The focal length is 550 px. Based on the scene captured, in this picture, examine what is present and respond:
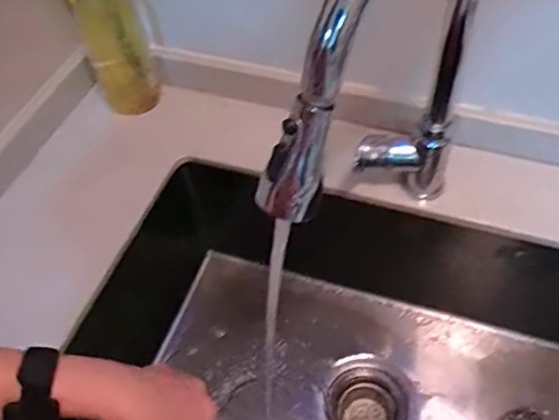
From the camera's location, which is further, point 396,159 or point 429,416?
point 429,416

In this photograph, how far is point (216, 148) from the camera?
73.4 cm

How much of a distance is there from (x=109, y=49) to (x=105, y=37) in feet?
0.056

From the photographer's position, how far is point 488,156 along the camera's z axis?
2.275 feet

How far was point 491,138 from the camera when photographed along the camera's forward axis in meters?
0.682

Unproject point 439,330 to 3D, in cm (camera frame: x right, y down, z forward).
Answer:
(23.2, 17.5, 78.2)

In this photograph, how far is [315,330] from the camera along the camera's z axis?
31.22 inches

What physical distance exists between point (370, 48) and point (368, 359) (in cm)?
42.4

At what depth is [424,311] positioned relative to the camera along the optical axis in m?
0.803

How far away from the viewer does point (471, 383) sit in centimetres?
73.4

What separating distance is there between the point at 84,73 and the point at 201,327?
0.389 metres

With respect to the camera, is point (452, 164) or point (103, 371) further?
point (452, 164)

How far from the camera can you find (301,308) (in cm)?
80.7

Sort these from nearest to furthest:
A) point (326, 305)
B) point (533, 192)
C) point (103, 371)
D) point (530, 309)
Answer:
point (103, 371) → point (533, 192) → point (326, 305) → point (530, 309)

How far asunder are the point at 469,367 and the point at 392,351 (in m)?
0.106

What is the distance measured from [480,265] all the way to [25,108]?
2.413 ft

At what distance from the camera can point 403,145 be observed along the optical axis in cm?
61.5

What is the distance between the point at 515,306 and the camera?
0.918 m

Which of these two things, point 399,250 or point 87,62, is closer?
point 87,62

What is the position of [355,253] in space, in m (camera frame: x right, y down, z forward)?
(0.138, 0.079, 0.996)

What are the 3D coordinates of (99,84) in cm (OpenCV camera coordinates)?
(-24.6, -17.2, 77.3)

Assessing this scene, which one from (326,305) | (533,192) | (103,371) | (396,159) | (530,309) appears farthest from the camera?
(530,309)

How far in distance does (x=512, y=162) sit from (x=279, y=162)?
414 mm
